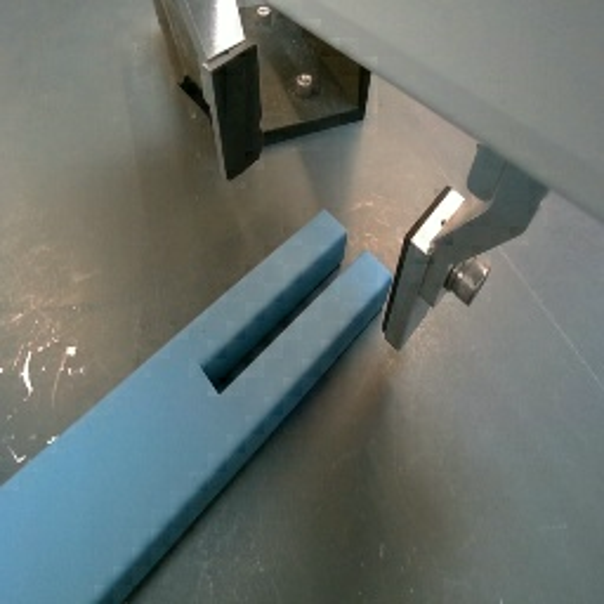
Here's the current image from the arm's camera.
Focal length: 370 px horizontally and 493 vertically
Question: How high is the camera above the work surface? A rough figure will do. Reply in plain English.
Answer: The camera is 5 in above the work surface.

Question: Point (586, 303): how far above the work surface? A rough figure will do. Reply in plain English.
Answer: Relative to the work surface, the height of point (586, 303) is 0 in.

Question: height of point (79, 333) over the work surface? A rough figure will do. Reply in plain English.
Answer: Measured up from the work surface, point (79, 333) is at 0 in.

